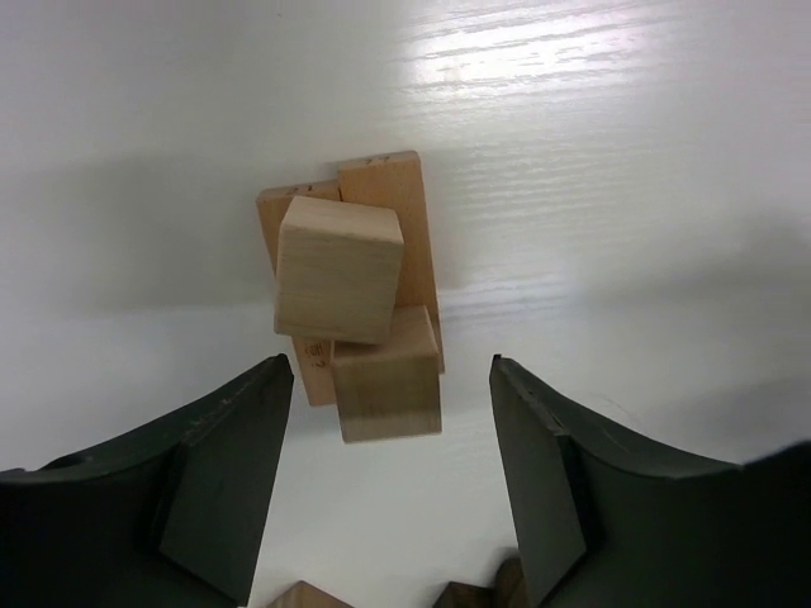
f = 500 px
Is the tan cube near 338,247 at a distance of less than 2 centimetres from the tips of the gripper fingers?
Nope.
How distant is the light tan wood block near 387,383 from the gripper fingertips? Reply in plain English.
Close to 1.3 centimetres.
